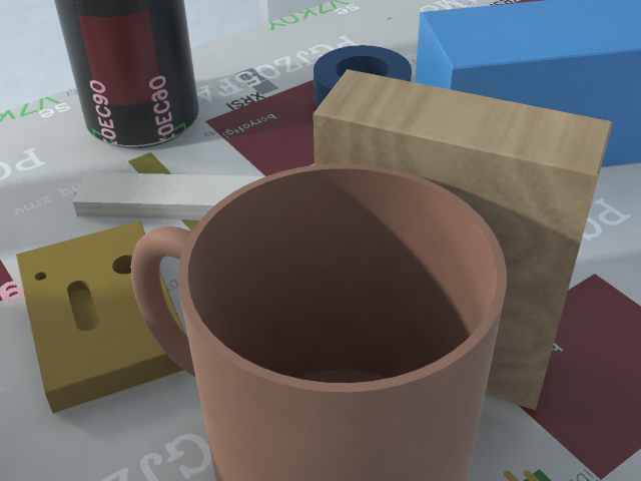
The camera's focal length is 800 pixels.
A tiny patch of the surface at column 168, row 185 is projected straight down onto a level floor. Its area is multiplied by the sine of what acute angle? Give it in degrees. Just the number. 90
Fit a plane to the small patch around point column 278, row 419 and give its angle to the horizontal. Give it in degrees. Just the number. 90
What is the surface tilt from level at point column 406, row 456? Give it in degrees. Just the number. 90
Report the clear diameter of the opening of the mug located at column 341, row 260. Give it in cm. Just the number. 8.7
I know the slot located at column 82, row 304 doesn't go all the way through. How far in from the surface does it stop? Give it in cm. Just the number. 0.5
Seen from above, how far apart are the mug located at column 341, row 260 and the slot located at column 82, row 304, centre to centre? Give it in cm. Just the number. 13.1
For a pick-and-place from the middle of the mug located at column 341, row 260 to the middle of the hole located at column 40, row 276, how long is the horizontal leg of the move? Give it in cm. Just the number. 16.0
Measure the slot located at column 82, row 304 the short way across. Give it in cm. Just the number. 0.9
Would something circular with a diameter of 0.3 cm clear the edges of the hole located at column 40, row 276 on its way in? yep
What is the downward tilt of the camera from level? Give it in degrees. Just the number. 42
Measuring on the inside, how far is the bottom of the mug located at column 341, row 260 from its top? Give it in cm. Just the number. 10.2
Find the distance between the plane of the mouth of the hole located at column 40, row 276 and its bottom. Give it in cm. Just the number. 0.4
